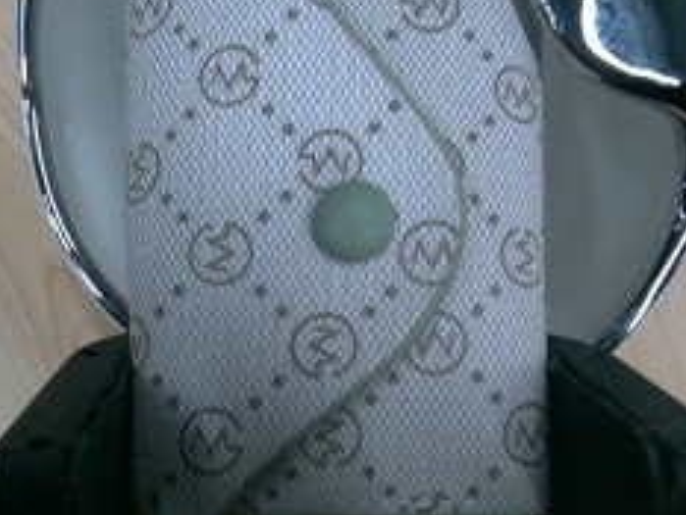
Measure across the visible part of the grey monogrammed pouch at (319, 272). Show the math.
Real span ≈ 4.8 cm
Edges: (134, 275), (541, 269)
Span in pixels = √((541 − 134)² + (275 − 269)²) = 407 px
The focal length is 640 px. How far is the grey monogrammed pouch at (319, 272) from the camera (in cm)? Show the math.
Distance from the camera = focal length × real span ÷ span in pixels = 640 × 4.8 ÷ 407 = 7.5 cm
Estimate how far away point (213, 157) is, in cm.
7.4
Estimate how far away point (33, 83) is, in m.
0.12
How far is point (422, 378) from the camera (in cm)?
7.4
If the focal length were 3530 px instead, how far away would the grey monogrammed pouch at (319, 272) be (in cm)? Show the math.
Distance from the camera = focal length × real span ÷ span in pixels = 3530 × 4.8 ÷ 407 = 41.6 cm
